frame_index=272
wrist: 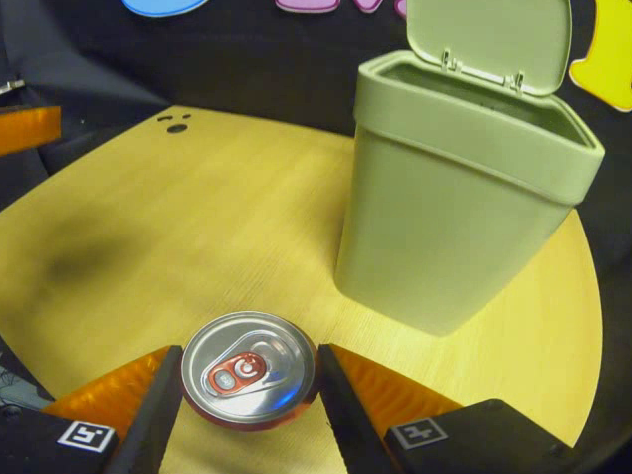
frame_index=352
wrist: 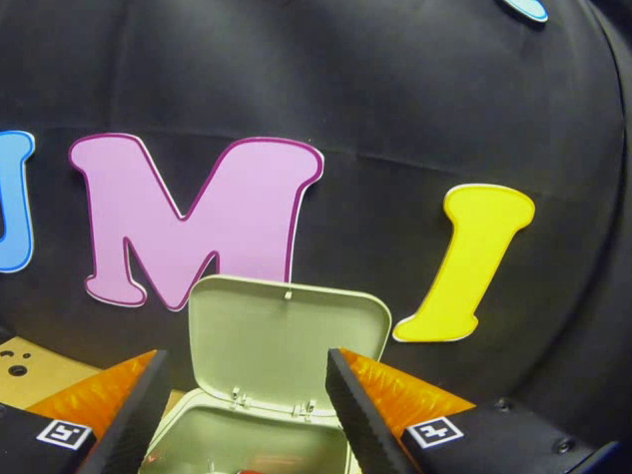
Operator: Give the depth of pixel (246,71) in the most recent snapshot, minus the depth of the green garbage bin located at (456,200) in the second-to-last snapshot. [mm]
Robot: 94 mm.
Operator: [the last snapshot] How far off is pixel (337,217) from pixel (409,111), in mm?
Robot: ~174 mm.
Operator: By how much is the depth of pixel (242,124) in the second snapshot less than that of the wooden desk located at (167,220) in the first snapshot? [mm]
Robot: 104 mm.
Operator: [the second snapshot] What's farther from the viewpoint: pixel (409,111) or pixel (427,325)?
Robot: Pixel (427,325).
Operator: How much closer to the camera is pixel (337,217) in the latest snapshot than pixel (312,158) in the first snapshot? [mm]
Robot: 206 mm.
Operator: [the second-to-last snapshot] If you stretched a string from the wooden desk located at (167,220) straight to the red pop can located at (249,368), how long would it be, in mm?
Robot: ~391 mm.
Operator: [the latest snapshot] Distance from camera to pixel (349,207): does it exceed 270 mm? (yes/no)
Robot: Yes.
